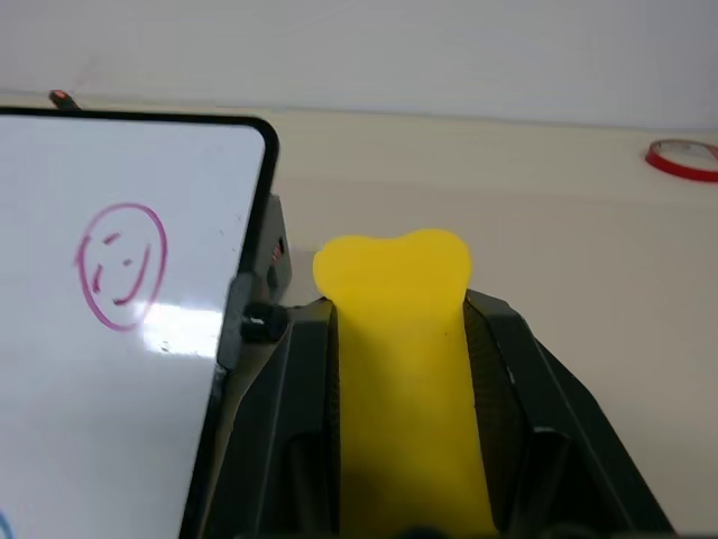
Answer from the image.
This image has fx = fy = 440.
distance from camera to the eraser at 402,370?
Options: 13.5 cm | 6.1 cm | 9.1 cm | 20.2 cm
9.1 cm
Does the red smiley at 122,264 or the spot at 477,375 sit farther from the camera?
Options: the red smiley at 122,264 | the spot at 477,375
the red smiley at 122,264
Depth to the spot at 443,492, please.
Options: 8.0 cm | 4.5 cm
8.0 cm
